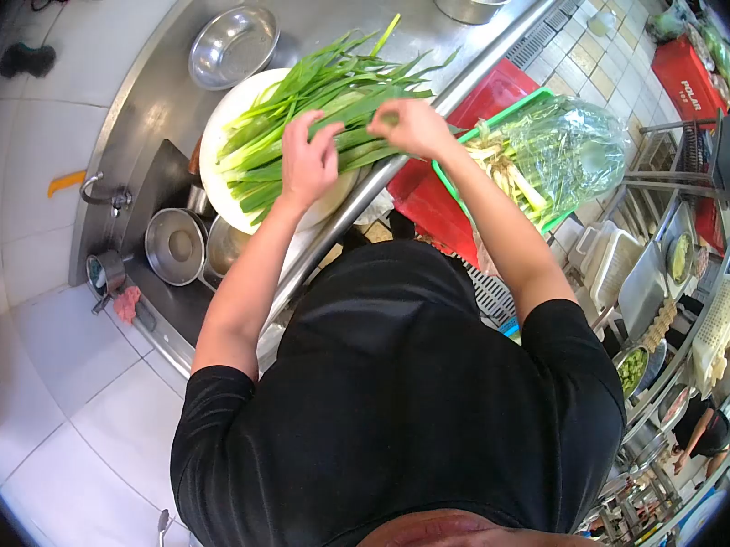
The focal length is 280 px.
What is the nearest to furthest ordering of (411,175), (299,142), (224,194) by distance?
1. (299,142)
2. (224,194)
3. (411,175)

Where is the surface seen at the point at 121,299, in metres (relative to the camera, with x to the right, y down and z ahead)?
(-0.868, 0.109, 0.723)

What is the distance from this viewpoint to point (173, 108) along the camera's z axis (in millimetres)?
551

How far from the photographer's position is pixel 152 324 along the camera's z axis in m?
0.764

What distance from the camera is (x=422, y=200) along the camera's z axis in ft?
2.771

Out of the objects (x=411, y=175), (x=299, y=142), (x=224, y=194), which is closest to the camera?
(x=299, y=142)

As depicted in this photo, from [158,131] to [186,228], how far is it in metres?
0.372

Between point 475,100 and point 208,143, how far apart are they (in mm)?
775

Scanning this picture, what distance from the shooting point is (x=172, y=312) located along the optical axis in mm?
903

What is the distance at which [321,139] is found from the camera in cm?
37.3

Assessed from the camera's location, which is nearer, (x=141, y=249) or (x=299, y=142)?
(x=299, y=142)

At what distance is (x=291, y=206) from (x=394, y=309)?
8.82 inches

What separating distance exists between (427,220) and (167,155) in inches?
34.46

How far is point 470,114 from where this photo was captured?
0.734 metres

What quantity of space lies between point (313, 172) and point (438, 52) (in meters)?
0.440

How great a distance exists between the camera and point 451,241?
0.880 meters

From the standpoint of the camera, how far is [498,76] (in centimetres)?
68.4

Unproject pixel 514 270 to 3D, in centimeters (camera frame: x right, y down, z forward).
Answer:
(20.4, -0.2, 34.9)

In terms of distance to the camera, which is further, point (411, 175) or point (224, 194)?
point (411, 175)

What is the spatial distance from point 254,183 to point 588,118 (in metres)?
0.852

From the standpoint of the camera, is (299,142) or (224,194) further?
(224,194)

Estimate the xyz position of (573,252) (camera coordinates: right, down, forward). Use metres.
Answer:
(1.056, -0.092, 1.138)

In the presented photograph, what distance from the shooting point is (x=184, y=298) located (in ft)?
2.961
